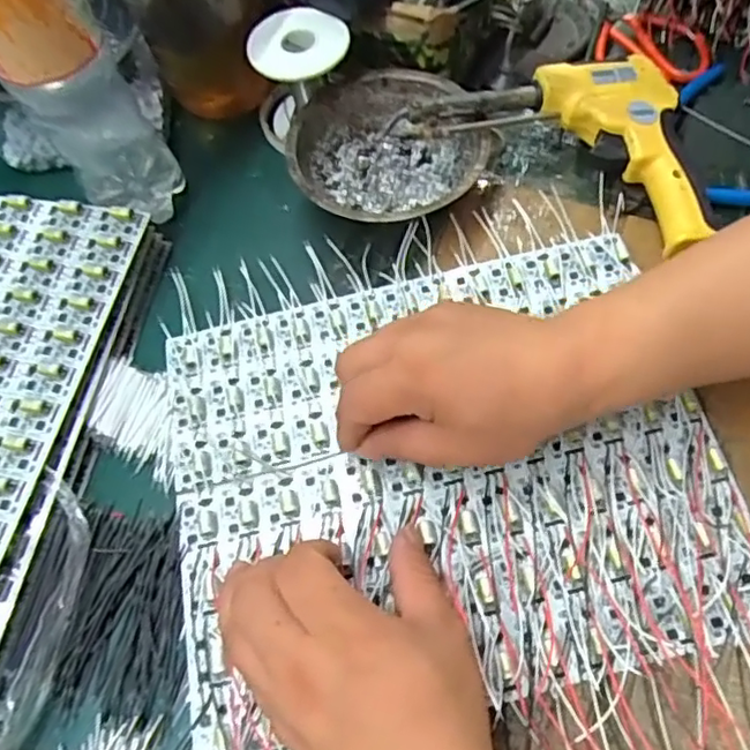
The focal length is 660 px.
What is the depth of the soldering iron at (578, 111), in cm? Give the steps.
Edges: (416, 108), (708, 238)
Actual size across the line of sight ≈ 20.7 cm
Size in the image = √((708 - 416)² + (238 - 108)²) = 320 px
Depth = focal length × actual size / size in the image = 660 × 20.7 / 320 = 42.7 cm
